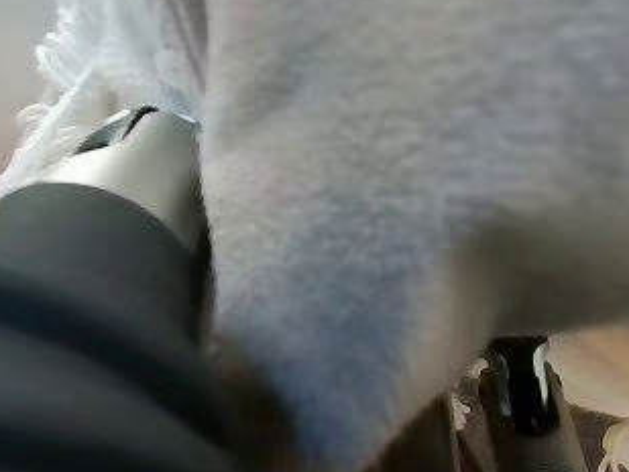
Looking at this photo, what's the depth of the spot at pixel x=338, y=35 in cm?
7.5 centimeters
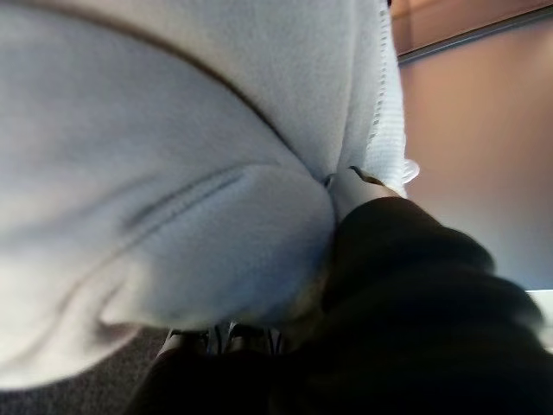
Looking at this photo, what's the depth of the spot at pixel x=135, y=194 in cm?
5.2 centimeters
